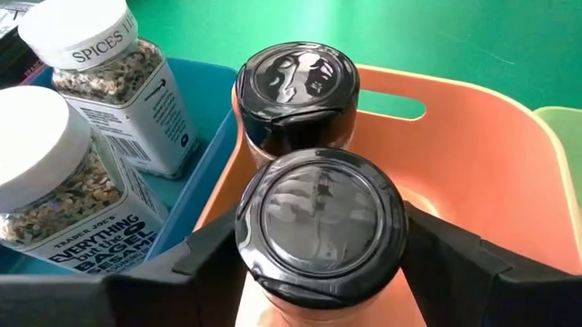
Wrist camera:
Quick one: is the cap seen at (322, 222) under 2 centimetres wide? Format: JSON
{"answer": false}

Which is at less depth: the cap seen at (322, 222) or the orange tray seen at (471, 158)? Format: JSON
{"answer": "cap"}

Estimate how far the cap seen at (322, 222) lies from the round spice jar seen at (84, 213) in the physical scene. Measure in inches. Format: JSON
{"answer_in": 4}

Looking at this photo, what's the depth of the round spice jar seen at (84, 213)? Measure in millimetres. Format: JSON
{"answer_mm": 113}

